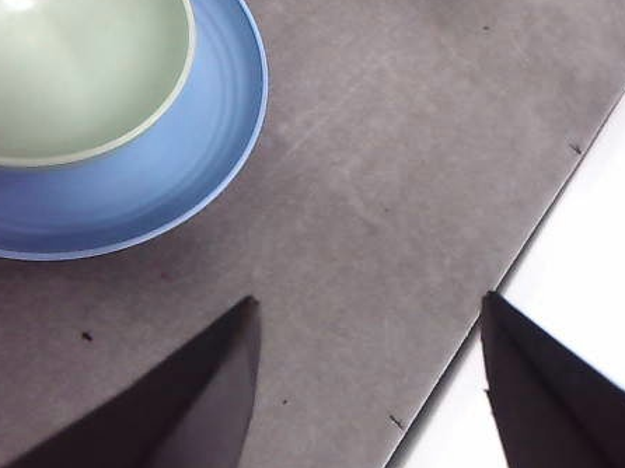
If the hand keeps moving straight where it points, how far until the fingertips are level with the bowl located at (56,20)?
about 20.0 cm
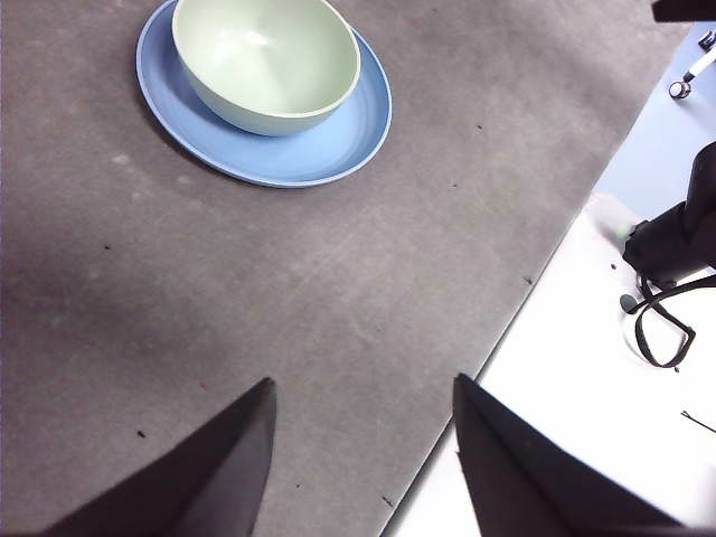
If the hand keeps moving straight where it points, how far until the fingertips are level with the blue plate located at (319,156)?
about 31.8 cm
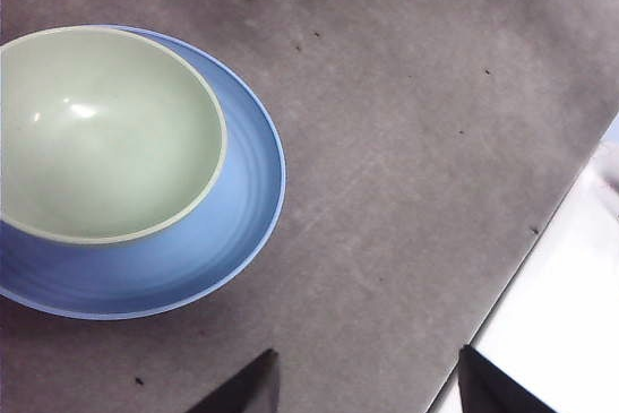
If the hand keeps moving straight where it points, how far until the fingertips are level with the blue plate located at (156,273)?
about 15.9 cm
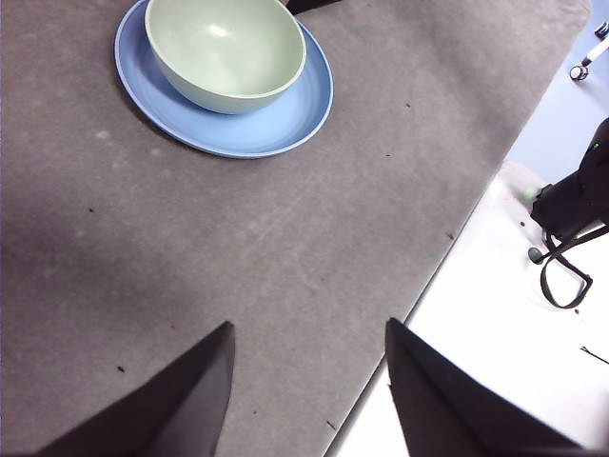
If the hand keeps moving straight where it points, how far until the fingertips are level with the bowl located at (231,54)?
about 36.8 cm
